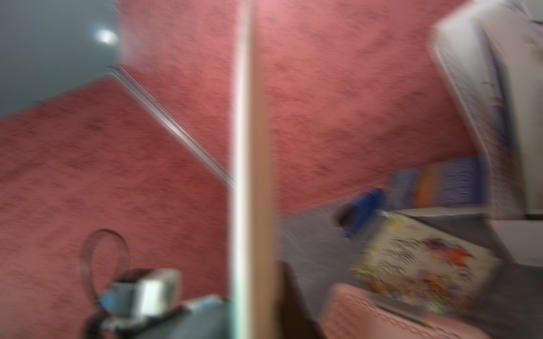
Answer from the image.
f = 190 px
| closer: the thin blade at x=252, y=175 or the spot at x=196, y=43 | thin blade at x=252, y=175 |
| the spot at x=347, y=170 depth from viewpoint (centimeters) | 61.7 |
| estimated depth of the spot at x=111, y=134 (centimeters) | 72.9 |
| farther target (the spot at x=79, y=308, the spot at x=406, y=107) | spot at x=79, y=308 |
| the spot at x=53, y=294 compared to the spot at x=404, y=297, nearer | spot at x=404, y=297 |
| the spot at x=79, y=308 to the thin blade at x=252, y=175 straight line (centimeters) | 79.7 |
